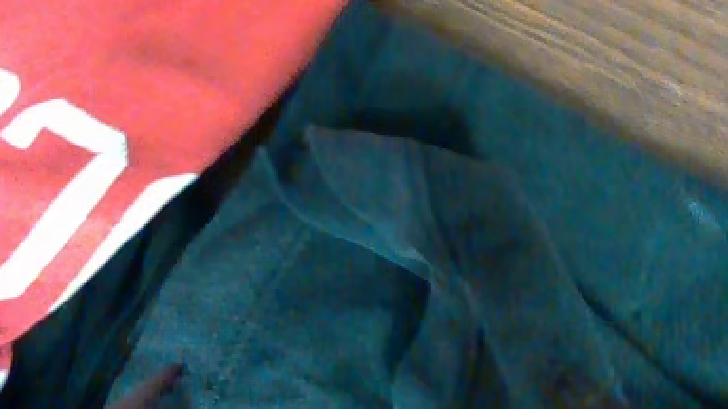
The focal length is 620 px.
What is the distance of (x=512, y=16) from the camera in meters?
0.169

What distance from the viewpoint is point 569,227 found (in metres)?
0.152

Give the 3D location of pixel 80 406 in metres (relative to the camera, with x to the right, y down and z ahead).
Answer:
(-0.070, 0.050, 0.155)

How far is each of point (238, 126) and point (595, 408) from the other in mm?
108

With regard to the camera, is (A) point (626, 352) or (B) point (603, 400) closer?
(B) point (603, 400)

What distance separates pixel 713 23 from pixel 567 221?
70 millimetres

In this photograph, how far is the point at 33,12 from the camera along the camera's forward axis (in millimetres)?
154

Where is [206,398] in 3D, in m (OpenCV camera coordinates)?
(-0.036, 0.045, 0.145)

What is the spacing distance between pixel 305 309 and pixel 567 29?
0.337 ft

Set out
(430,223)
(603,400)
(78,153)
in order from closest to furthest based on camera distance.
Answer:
(603,400), (430,223), (78,153)

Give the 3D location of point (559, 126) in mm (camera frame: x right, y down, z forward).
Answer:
(50, -20, 156)

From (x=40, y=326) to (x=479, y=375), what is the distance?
0.351 ft

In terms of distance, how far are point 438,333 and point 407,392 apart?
0.015 m

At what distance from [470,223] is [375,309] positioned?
35 mm

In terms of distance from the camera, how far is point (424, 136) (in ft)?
0.511

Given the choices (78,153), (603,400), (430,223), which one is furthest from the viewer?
(78,153)

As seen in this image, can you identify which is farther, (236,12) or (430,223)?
(236,12)

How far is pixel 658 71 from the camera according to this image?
16.4 centimetres

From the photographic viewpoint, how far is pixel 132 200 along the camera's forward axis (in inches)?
5.90

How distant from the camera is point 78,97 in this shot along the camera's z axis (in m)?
0.151

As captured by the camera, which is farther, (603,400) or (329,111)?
(329,111)

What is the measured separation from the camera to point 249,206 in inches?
5.98

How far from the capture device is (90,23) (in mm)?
154
